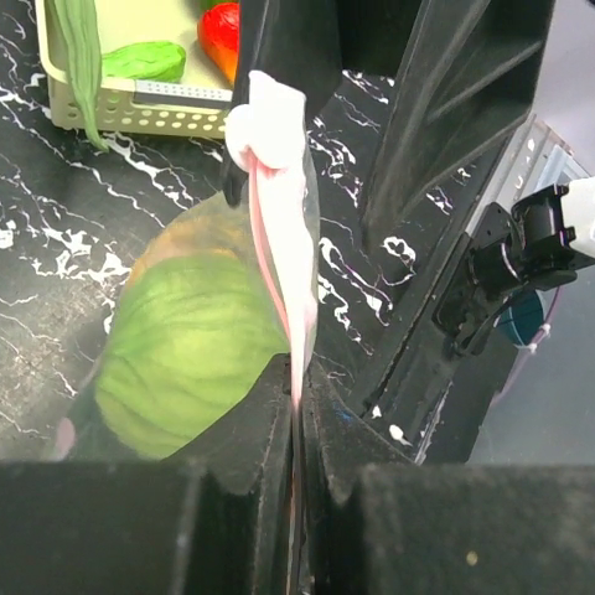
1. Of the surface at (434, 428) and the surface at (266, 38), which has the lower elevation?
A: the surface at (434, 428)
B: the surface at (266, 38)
A: the surface at (434, 428)
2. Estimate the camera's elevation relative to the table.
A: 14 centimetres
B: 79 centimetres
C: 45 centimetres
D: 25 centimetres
C: 45 centimetres
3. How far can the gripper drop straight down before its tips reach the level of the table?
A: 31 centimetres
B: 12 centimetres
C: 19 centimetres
A: 31 centimetres
